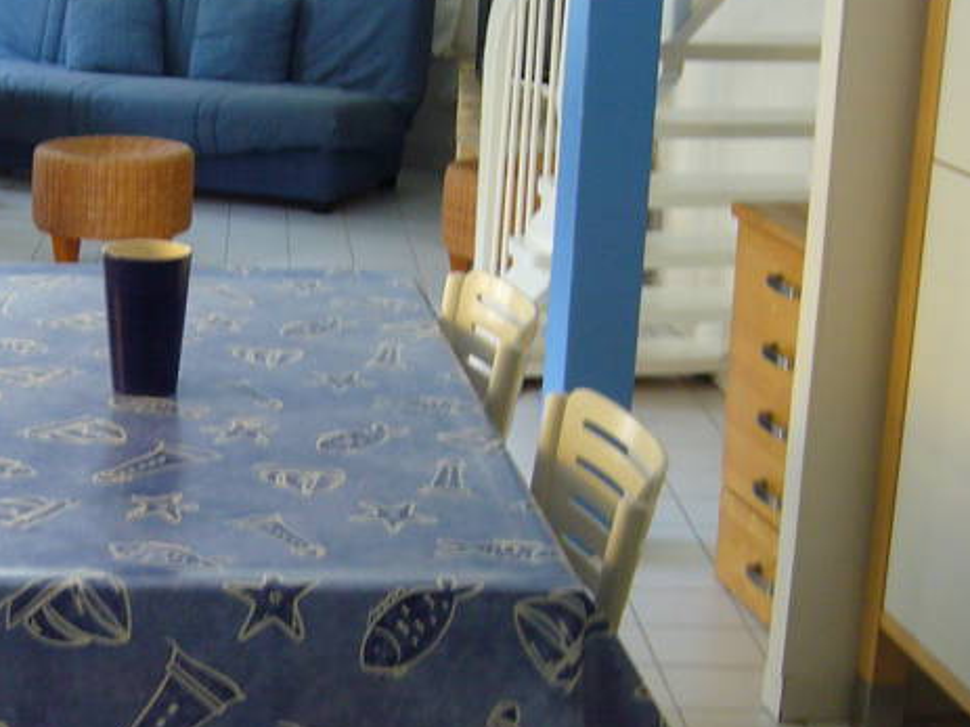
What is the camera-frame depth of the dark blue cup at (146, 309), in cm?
278.7
